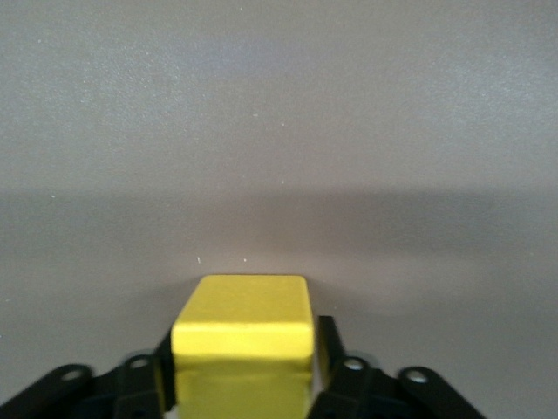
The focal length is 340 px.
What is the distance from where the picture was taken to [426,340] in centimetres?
16.9

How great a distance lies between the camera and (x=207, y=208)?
0.157 metres

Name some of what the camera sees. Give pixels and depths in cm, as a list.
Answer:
- yellow block (245, 327): 11.6 cm

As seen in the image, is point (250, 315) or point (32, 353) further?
point (32, 353)

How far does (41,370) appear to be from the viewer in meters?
0.172

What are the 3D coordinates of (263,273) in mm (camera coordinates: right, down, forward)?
(-8, 30, 163)

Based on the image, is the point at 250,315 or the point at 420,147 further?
the point at 420,147

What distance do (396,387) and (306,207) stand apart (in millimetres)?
80

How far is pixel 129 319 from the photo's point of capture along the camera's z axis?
0.546ft

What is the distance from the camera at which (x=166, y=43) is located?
14.5cm

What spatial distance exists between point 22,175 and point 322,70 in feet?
0.475

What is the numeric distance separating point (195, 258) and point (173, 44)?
0.096 m

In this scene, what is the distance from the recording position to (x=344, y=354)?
12.1 cm

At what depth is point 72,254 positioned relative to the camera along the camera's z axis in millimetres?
161

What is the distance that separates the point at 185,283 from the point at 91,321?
5.3 centimetres

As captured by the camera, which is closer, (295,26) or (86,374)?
(86,374)

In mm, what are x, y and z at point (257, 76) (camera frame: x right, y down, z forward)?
(-10, -59, 147)

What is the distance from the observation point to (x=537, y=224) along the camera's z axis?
15.8cm
